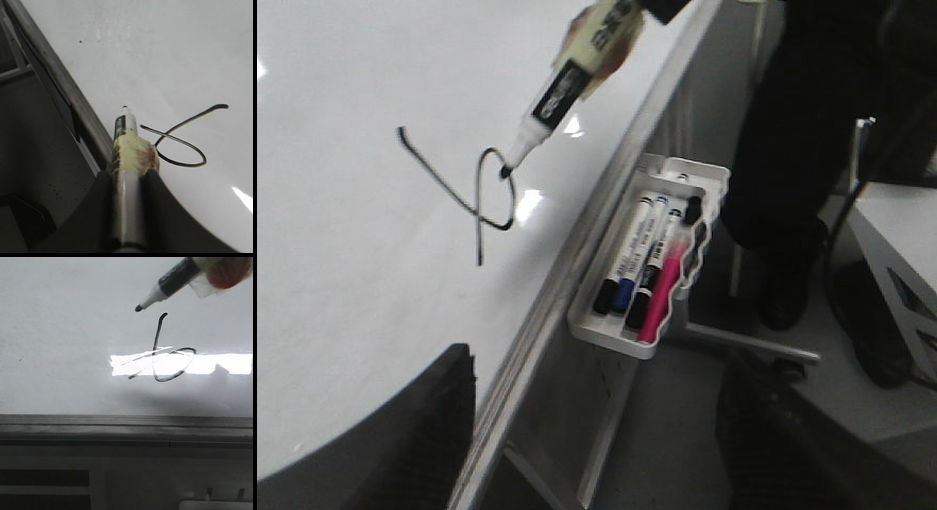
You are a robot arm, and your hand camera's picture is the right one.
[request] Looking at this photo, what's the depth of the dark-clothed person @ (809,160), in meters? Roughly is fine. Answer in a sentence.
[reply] Measured from the camera, the dark-clothed person @ (809,160) is 0.84 m away.
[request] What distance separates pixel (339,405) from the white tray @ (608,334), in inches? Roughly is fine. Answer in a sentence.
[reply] The distance of pixel (339,405) from the white tray @ (608,334) is about 10 in.
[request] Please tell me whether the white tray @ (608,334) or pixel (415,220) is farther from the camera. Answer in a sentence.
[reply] Seen from the camera, of the white tray @ (608,334) and pixel (415,220) the further one is the white tray @ (608,334).
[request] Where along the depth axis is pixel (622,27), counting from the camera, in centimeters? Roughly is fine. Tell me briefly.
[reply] In camera coordinates, pixel (622,27) has a depth of 21 cm.
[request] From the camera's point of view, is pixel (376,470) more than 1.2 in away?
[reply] Yes.
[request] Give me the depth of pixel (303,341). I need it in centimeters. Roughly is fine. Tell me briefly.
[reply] The camera is separated from pixel (303,341) by 23 cm.
